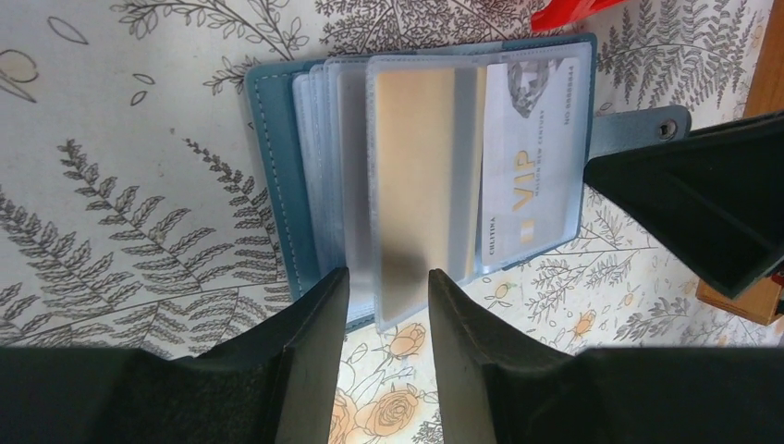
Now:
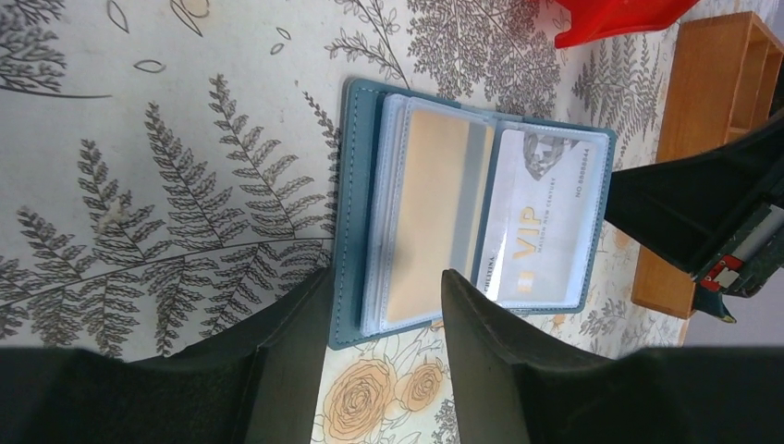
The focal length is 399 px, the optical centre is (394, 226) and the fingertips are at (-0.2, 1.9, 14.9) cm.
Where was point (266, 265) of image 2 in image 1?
[172, 320]
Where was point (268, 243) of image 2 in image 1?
[170, 300]
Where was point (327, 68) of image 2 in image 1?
[212, 107]
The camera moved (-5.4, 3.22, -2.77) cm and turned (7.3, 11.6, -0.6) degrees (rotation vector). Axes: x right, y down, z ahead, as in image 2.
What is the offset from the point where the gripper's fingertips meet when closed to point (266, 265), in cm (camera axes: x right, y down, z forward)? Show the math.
Match in image 1: (172, 320)
Lens distortion: small
Without the rotation = (172, 320) rotated by (-7.3, -11.6, 0.6) degrees = (36, 392)
Parallax in x = 36 - 266 = -230 px
Pixels from centre = 36 - 394 = -358 px
Depth = (focal length * move right - pixels from centre * move ahead) / parallax = (399 * (-5.4) - (-358) * (-2.77)) / (-230) = (-2154.6 - 991.66) / (-230) = -3146.26 / (-230) = 13.7 cm
Right of the camera = (x - centre x) * depth / focal length = (266 - 394) * 13.7 / 399 = -4.4 cm
Down from the camera = (y - centre y) * depth / focal length = (265 - 226) * 13.7 / 399 = 1.3 cm
Offset = (right, down, depth) - fingertips = (-4.4, 1.3, 13.7) - (-0.2, 1.9, 14.9) = (-4.2, -0.6, -1.2) cm
If I closed now, would that point be between the fingertips? maybe
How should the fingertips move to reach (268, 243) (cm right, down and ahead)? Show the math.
Match in image 1: (170, 300)
Lens distortion: small
Without the rotation = (170, 300) rotated by (-7.3, -11.6, 0.6) degrees = (36, 367)
Parallax in x = 36 - 268 = -232 px
Pixels from centre = 36 - 394 = -358 px
Depth = (focal length * move right - pixels from centre * move ahead) / parallax = (399 * (-5.4) - (-358) * (-2.77)) / (-232) = (-2154.6 - 991.66) / (-232) = -3146.26 / (-232) = 13.6 cm
Right of the camera = (x - centre x) * depth / focal length = (268 - 394) * 13.6 / 399 = -4.3 cm
Down from the camera = (y - centre y) * depth / focal length = (243 - 226) * 13.6 / 399 = 0.6 cm
Offset = (right, down, depth) - fingertips = (-4.3, 0.6, 13.6) - (-0.2, 1.9, 14.9) = (-4.1, -1.3, -1.3) cm
If I closed now, would that point be between the fingertips? no
